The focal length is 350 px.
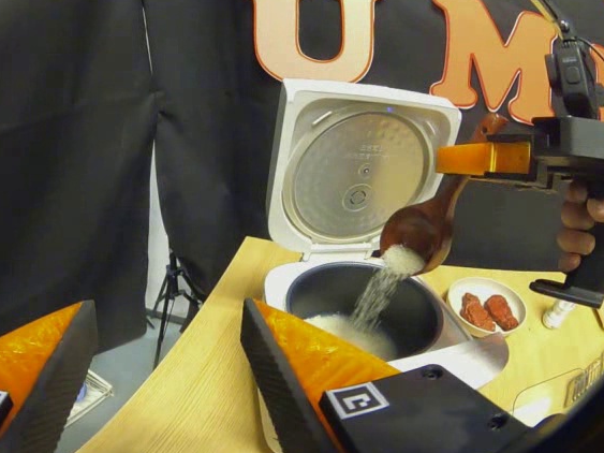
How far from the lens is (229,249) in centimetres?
111.3

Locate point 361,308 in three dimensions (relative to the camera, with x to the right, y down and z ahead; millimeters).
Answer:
(99, 142, 517)

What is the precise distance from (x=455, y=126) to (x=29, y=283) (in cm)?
78.7

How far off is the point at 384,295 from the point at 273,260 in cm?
34.6

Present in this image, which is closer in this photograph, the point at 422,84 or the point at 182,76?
the point at 422,84

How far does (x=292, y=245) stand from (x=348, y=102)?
22.3 cm

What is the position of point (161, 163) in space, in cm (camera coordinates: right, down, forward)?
(-41.2, -21.0, 93.4)

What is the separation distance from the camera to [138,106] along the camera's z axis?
2.541 feet

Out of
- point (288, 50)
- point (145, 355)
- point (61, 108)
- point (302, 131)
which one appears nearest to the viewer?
point (302, 131)

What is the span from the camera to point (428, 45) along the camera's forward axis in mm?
644

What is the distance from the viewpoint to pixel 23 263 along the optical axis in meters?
0.488

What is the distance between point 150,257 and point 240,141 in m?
0.576

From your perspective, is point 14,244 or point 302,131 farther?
point 14,244

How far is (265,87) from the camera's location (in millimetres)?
801

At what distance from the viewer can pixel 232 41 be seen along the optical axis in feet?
2.494

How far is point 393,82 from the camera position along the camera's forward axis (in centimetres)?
70.6

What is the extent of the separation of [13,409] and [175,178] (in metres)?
0.984

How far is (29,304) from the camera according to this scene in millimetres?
523

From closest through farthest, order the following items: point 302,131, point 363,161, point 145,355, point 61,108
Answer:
point 302,131 → point 363,161 → point 61,108 → point 145,355

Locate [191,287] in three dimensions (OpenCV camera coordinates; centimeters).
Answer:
(-39.7, 26.6, 122.8)

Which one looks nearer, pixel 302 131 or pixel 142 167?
pixel 302 131

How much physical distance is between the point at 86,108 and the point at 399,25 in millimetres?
739

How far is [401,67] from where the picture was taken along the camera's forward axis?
0.684 metres
